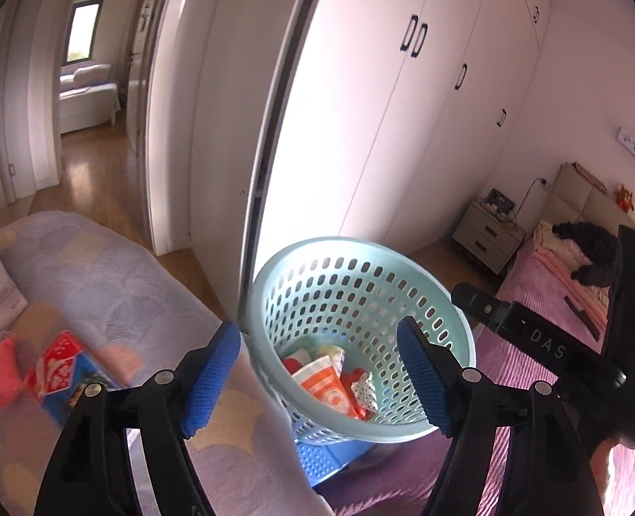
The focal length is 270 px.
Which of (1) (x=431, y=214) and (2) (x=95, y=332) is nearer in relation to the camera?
(2) (x=95, y=332)

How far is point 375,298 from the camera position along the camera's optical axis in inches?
16.27

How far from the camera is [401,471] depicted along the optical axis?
0.332m

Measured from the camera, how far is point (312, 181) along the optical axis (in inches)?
26.69

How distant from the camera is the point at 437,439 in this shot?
0.362m

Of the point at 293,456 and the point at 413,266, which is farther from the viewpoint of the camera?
the point at 413,266

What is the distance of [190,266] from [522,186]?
2320 millimetres

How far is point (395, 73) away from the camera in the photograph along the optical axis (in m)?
0.583

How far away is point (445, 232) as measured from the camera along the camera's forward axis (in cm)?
187.5

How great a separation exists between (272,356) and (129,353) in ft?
0.375

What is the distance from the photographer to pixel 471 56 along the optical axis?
70.5cm

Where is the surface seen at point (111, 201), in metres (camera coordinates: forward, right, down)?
(1.366, -1.376, -0.372)

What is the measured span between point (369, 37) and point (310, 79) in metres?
0.196

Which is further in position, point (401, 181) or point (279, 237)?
point (401, 181)

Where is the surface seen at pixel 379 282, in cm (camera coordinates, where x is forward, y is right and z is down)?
(39.7, 9.4, 3.7)

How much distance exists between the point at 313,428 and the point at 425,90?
94.1 centimetres

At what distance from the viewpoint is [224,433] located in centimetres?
13.5
